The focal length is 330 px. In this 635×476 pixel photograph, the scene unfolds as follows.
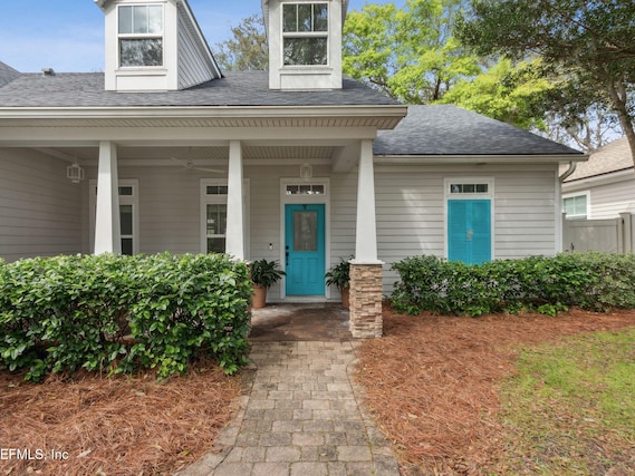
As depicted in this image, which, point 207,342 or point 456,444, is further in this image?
point 207,342

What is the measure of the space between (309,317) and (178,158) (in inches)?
171

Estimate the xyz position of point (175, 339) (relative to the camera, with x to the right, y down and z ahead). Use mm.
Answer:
(-1399, 998, 3177)

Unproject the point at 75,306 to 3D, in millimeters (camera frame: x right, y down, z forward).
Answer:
(-2386, 669, 3131)

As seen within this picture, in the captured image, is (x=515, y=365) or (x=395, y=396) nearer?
(x=395, y=396)

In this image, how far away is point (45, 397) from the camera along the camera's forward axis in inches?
110

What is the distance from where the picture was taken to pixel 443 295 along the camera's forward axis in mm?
6068

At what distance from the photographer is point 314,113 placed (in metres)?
4.40

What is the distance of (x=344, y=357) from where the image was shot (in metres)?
3.95

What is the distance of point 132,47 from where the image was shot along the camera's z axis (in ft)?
18.2

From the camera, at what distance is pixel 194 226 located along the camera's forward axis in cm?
694

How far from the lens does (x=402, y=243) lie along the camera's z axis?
6.99 metres

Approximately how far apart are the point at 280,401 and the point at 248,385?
0.46 meters

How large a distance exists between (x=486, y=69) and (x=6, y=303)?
748 inches

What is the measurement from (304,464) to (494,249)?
623 centimetres

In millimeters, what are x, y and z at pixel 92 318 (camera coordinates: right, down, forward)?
(-2234, 794, 3156)

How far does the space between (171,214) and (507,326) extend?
6.52 meters

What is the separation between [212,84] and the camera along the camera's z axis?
6.47m

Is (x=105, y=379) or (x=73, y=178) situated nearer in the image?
(x=105, y=379)

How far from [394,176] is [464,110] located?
10.7 ft

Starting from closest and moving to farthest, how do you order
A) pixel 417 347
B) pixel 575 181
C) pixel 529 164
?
pixel 417 347 < pixel 529 164 < pixel 575 181

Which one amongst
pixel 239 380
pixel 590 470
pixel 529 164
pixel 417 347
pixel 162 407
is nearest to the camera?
pixel 590 470

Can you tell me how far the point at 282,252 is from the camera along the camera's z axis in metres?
6.96
